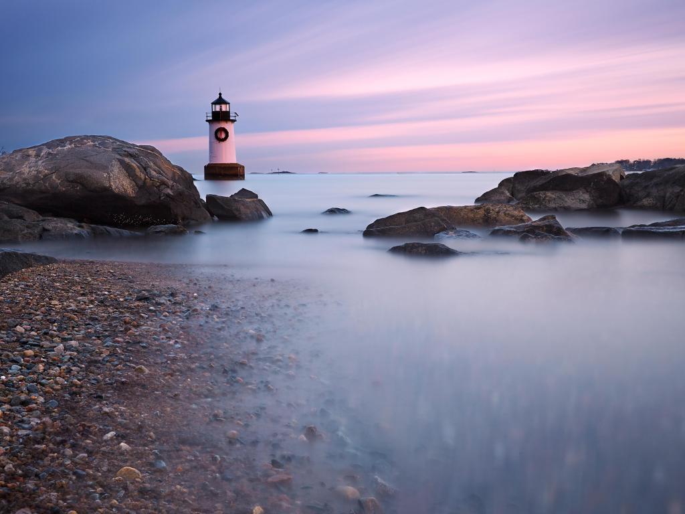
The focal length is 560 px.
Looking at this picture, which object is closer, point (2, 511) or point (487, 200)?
point (2, 511)

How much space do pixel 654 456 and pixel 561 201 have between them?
55.3 ft

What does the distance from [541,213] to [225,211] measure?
10.2m

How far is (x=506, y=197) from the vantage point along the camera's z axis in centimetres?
2102

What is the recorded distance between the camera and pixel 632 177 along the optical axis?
19.0 meters

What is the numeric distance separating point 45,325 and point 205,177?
42.3 meters

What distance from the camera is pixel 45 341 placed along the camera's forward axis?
360 centimetres

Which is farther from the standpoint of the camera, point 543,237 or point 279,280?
point 543,237

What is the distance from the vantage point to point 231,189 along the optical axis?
3991 centimetres

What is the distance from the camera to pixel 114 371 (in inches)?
131

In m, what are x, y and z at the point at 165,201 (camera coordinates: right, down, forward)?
(-4.00, -1.26, 12.72)

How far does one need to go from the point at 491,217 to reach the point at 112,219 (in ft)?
28.1

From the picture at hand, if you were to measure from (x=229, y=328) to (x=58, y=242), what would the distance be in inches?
281

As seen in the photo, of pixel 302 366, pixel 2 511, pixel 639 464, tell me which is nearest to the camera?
pixel 2 511

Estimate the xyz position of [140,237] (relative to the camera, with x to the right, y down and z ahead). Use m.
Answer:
(-4.09, -0.39, 11.42)

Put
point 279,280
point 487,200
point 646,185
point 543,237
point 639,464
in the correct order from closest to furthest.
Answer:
1. point 639,464
2. point 279,280
3. point 543,237
4. point 646,185
5. point 487,200

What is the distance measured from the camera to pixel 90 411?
2.78 metres

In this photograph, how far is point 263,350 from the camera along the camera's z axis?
13.3 feet

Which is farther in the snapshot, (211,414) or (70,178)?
(70,178)

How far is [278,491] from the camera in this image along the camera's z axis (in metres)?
2.36

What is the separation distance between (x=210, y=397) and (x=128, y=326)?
1.29 meters

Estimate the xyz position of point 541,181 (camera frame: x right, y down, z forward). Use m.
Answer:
(6.97, -2.64, 19.72)

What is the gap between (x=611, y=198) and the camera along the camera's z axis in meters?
18.3
